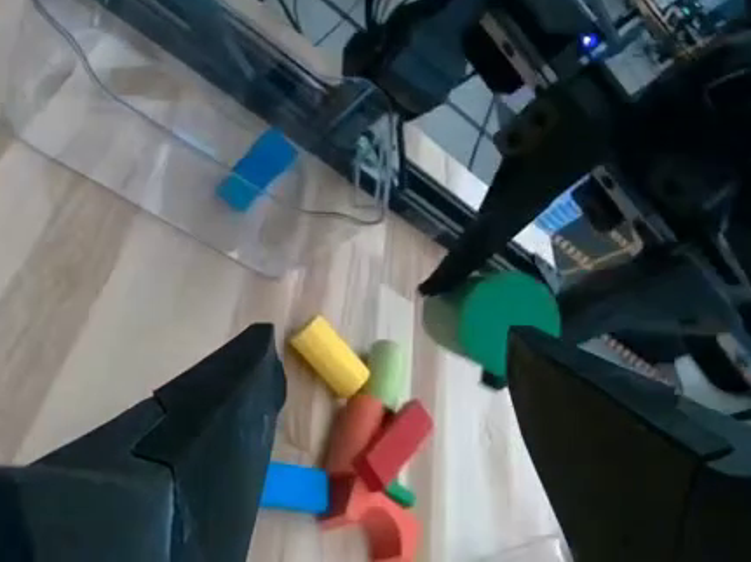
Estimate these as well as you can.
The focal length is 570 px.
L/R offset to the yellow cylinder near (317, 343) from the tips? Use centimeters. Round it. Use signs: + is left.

3

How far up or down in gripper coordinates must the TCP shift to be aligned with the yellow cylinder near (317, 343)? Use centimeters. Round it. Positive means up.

-15

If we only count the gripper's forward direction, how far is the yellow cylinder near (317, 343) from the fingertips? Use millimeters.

269

